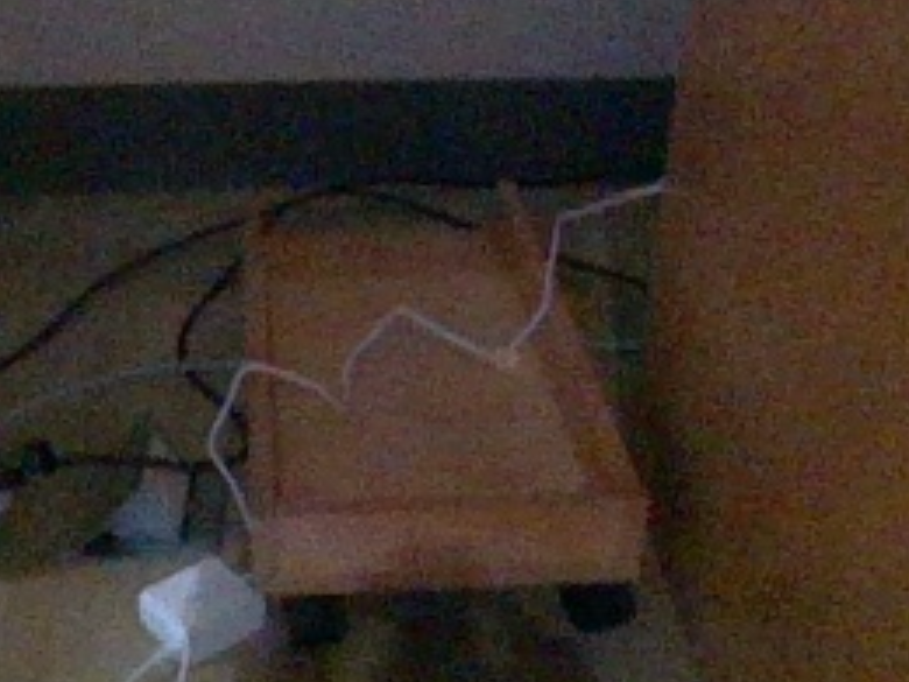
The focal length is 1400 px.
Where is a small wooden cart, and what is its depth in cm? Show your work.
Pixel: (438, 400)
Edge pixels: (239, 407), (606, 390)
Span in pixels = √((606 - 239)² + (407 - 390)²) = 367 px
True span ≈ 26.5 cm
Depth = focal length × true span / span in pixels = 1400 × 26.5 / 367 = 101.1 cm
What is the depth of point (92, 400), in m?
1.125
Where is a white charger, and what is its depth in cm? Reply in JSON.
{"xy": [201, 610], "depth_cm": 88.5}
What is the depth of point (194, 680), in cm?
86.1
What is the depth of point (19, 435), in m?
1.089
